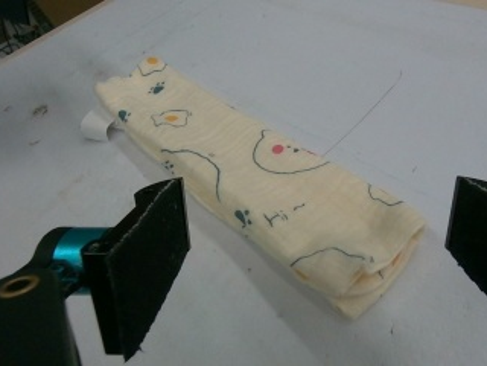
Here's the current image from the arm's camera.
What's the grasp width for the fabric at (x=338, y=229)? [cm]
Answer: 6.7
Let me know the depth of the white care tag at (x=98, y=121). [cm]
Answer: 28.9
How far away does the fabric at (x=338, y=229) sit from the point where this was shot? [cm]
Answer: 17.5
